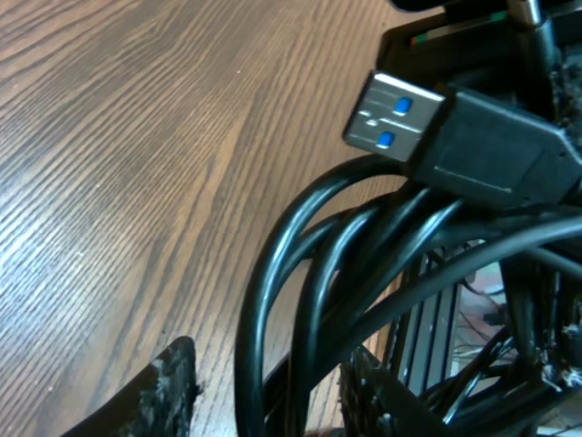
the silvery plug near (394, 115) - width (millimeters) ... 17
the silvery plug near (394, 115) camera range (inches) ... 3.5
